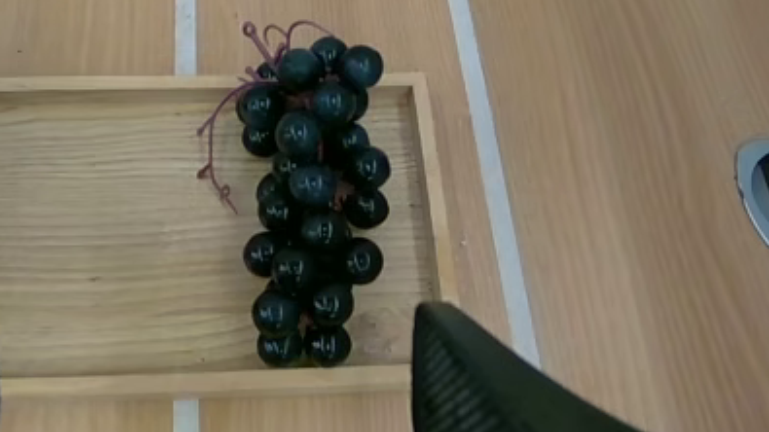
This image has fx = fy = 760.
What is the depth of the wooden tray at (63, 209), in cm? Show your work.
Physical size ≈ 15.9 cm
Edge pixels: (170, 76), (172, 395)
Size in pixels = √((172 - 170)² + (395 - 76)²) = 319 px
Distance = focal length · physical size / size in pixels = 760 · 15.9 / 319 = 37.9 cm
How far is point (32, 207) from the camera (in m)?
0.378
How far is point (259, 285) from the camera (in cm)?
36.7
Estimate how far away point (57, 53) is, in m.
0.428
